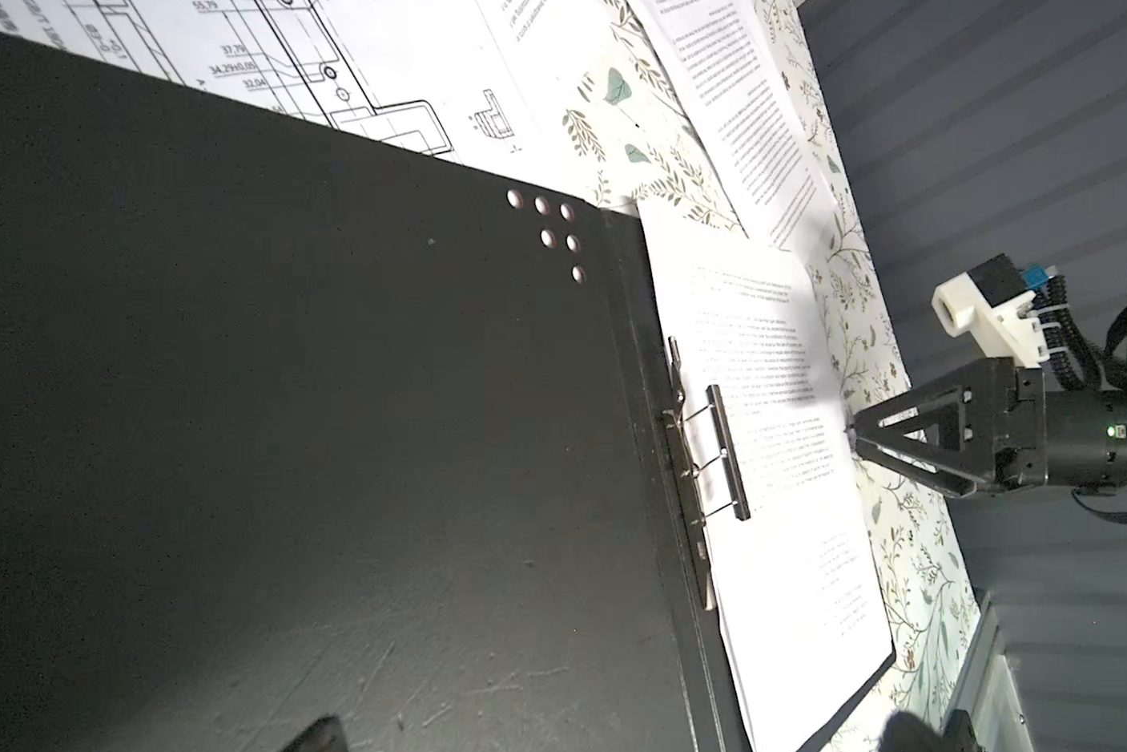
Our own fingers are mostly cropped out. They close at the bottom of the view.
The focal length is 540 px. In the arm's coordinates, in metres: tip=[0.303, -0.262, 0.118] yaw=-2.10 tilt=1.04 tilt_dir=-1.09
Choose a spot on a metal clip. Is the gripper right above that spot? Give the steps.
Metal clip: pixel (729, 454)
Spot straight below the gripper: (384, 710)
Error right in the picture ≈ 0.155 m
Error up in the picture ≈ 0.105 m
Picture right, in the arm's axes = (cos(yaw), sin(yaw)) = (cos(-2.10), sin(-2.10)) = (-0.505, -0.863)
Picture up, in the arm's axes = (-sin(yaw), cos(yaw)) = (0.863, -0.505)
Move = error right × picture right + error up × picture up = 0.155 × (-0.505, -0.863) + 0.105 × (0.863, -0.505) = (0.012, -0.187) m
New position = tip + move = (0.303, -0.262) + (0.012, -0.187) = (0.315, -0.449) m
Distance to move = √(0.012² + (-0.187)²) = 0.187 m
Lined up (within 0.02 m)? 0.187 ≥ 0.02, so no
